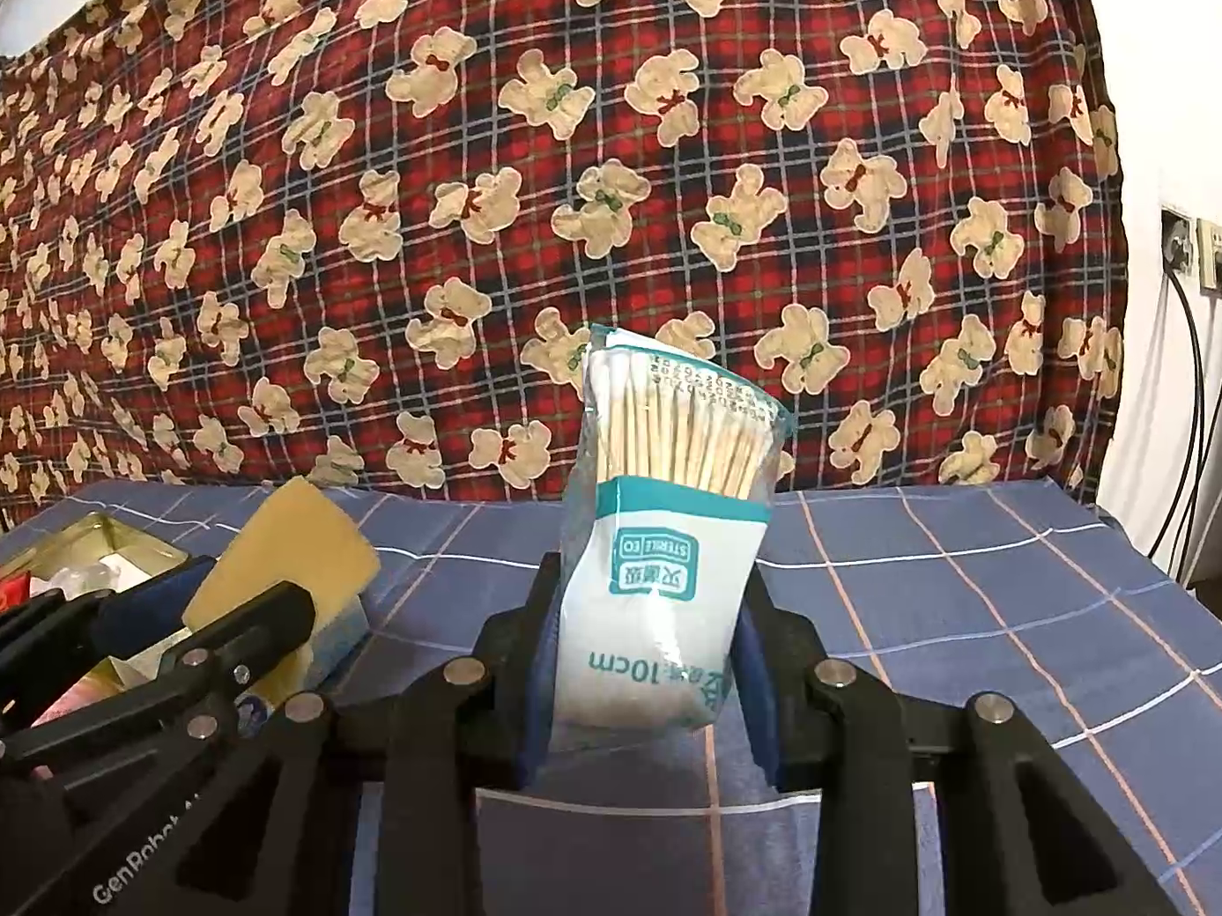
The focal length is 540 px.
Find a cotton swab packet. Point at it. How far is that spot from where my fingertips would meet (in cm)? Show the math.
Where the fingertips would meet: at (648, 577), depth ≈ 12.9 cm
Cotton swab packet: at (670, 488), depth ≈ 10.9 cm
Ahead = object depth - fingertip depth = 10.9 - 12.9 = -2.0 cm
Right of the fingertips ≈ 0.4 cm
Down from the fingertips ≈ -2.4 cm
Total distance = √(ahead² + right² + down²) = √((-2.0)² + 0.4² + (-2.4)²) = 3.1 cm
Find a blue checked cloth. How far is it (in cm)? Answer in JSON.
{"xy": [670, 857], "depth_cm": 14.5}
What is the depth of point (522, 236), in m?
0.383
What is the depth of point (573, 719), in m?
0.095
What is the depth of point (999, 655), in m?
0.223
